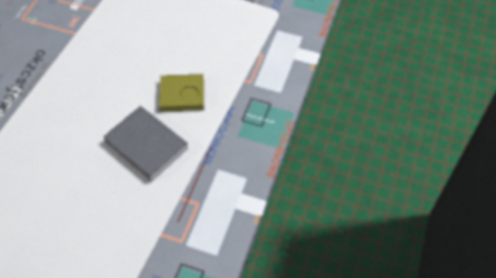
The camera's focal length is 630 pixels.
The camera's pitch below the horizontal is 58 degrees.
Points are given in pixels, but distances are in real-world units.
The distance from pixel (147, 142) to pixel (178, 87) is 0.107 meters.
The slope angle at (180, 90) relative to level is 6 degrees.
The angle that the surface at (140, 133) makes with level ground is 0 degrees.
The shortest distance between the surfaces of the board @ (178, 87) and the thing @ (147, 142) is 0.017 meters.
